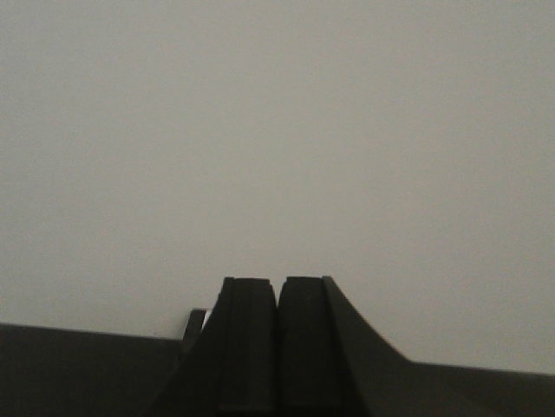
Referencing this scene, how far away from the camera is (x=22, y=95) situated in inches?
31.32

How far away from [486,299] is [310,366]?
2.683ft

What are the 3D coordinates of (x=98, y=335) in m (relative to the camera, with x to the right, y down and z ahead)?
(-0.343, 0.268, 0.820)

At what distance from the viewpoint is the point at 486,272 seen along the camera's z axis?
786mm

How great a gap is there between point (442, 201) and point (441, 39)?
28.3cm

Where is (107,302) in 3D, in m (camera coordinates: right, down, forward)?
(-0.330, 0.209, 0.834)

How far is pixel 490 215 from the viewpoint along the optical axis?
30.45 inches

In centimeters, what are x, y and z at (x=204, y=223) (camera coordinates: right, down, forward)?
(-14.0, 5.4, 80.3)

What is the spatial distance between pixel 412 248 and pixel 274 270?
25.7 cm

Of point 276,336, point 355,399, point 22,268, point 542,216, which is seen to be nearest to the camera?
point 355,399

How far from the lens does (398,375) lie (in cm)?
7.2

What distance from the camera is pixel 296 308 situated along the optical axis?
99mm

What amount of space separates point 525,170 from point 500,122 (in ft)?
0.320

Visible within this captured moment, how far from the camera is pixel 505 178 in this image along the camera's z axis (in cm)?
76.6

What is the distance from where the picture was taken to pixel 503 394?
70.3 cm

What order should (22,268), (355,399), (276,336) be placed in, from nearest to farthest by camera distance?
(355,399)
(276,336)
(22,268)

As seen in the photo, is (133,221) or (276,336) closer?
(276,336)

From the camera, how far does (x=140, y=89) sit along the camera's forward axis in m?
0.782

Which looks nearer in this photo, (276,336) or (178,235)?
(276,336)

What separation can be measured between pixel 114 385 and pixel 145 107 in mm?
472

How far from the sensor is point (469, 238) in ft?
2.559

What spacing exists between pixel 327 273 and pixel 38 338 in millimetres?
548
